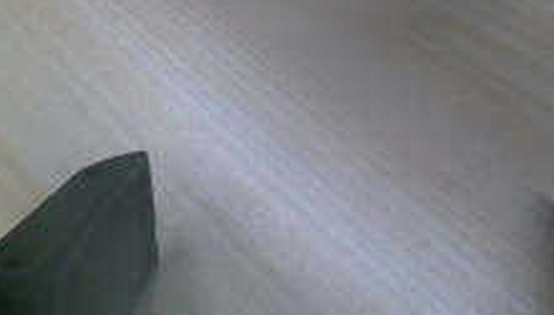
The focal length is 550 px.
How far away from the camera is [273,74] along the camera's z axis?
0.403 feet

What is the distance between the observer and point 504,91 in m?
0.12

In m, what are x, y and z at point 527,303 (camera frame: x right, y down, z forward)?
(0.045, 0.026, 0.095)

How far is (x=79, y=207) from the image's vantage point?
75 mm

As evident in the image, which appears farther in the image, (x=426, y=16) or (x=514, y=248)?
(x=426, y=16)

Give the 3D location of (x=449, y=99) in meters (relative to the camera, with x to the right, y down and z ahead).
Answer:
(0.038, -0.013, 0.116)

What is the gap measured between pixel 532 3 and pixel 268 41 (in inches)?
2.54

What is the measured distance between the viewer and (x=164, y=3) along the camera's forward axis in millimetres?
136

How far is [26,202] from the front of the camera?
0.369 ft

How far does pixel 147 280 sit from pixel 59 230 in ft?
0.11

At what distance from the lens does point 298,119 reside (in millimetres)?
117

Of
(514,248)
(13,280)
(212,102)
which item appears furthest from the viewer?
(212,102)

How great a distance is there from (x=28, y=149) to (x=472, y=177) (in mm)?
92

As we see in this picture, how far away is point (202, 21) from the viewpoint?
0.433ft

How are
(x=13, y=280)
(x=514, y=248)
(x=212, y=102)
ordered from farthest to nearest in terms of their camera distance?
(x=212, y=102)
(x=514, y=248)
(x=13, y=280)

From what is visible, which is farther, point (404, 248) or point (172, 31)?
point (172, 31)

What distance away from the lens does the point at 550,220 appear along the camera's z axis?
0.334 feet

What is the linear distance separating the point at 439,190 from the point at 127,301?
0.200 ft

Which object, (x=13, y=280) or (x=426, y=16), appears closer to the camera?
(x=13, y=280)

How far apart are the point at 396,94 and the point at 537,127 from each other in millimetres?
30

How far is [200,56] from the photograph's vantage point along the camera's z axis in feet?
0.42

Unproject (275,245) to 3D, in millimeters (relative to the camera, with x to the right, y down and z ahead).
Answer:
(0, 17, 104)

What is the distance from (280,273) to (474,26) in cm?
7.3
